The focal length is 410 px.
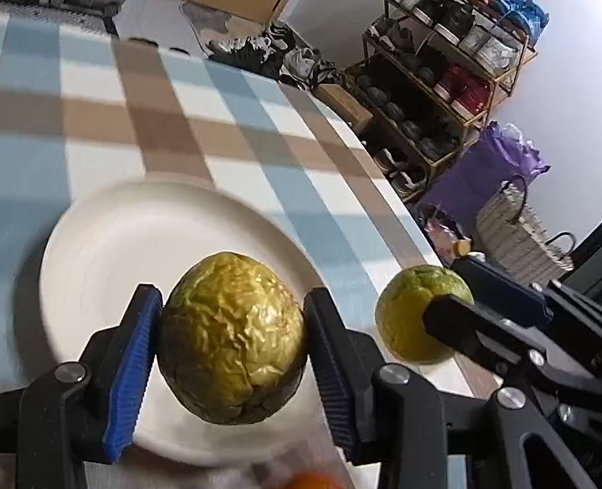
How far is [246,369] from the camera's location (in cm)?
9.6

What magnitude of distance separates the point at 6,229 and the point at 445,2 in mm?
1743

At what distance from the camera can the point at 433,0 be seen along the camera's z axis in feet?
4.68

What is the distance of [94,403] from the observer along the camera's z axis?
2.71 inches

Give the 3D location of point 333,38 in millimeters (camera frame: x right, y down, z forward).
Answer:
(233, -1217, 2210)

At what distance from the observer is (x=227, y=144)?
0.41 metres

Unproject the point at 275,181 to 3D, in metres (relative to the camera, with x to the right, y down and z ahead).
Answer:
(-0.027, -0.066, 0.422)

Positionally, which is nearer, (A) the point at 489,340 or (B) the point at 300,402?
(A) the point at 489,340

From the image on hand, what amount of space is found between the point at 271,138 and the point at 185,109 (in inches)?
4.47

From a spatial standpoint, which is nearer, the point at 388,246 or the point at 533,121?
the point at 388,246

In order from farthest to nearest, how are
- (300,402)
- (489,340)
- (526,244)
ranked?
(526,244) → (300,402) → (489,340)

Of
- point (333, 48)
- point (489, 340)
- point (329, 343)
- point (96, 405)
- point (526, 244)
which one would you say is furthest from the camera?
point (333, 48)

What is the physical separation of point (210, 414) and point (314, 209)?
0.34 meters

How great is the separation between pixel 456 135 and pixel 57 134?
163.9 centimetres

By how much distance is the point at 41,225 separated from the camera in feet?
0.74

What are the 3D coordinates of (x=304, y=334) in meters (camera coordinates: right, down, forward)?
(0.001, 0.025, 0.110)

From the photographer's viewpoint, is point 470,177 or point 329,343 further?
point 470,177

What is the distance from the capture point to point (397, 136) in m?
1.69

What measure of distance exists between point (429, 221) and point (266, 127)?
70.5cm

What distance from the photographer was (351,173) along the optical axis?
53.9 centimetres

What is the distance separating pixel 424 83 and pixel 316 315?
1702 mm

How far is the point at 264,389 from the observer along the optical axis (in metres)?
0.10

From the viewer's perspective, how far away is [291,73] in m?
1.95
